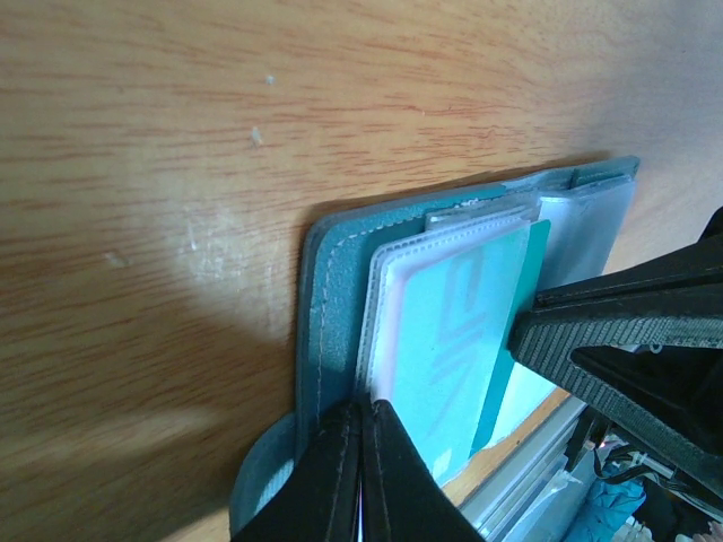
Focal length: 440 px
**How much distance lies between the spot at pixel 491,148 and the spot at pixel 512,510, point to point (cm)?**
30.2 centimetres

**How much distance lies between the spot at pixel 168,518 and the spot at pixel 487,378, point to point (cm)?**
9.0 centimetres

**How much distance lies between the spot at pixel 175,339 and the spot at pixel 707,248, point to point (cm)?**
14.3 centimetres

**Which is the more faraway one, the spot at pixel 487,378 or the spot at pixel 168,518?**
the spot at pixel 487,378

**Can you tell how far the spot at pixel 512,510 is from the camera (cm)?**
31.3 centimetres

